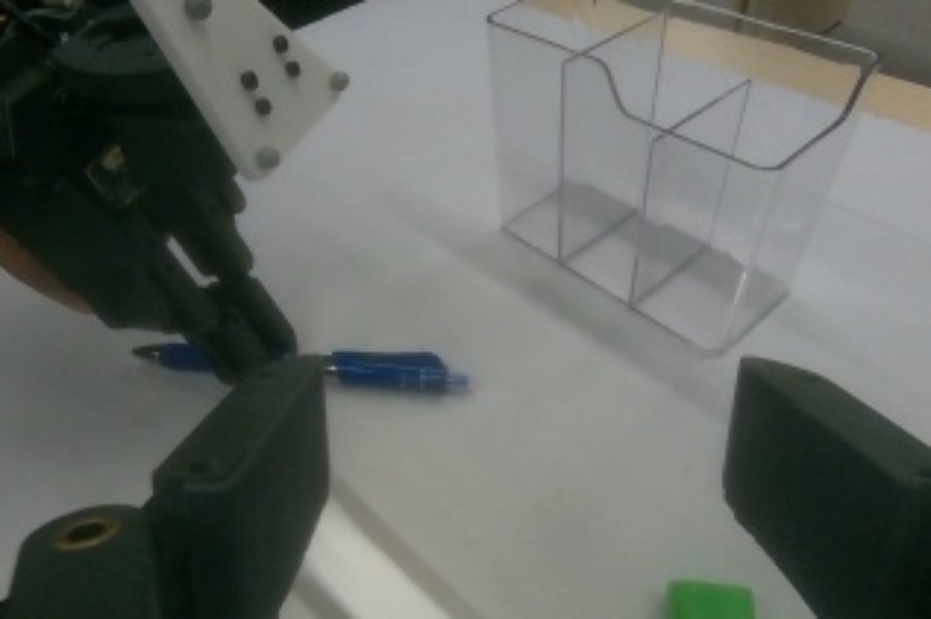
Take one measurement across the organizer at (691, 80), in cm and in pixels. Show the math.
Real size ≈ 13.3 cm
Opposite edges: (493, 90), (817, 212)
Size in pixels = √((817 − 493)² + (212 − 90)²) = 346 px
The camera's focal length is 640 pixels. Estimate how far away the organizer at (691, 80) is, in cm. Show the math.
Depth = focal length × real size ÷ size in pixels = 640 × 13.3 ÷ 346 = 24.6 cm
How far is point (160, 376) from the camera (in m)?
0.269
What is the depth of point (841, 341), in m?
0.255
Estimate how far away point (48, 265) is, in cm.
17.6
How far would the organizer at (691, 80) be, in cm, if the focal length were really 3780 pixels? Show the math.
Depth = focal length × real size ÷ size in pixels = 3780 × 13.3 ÷ 346 = 145.3 cm
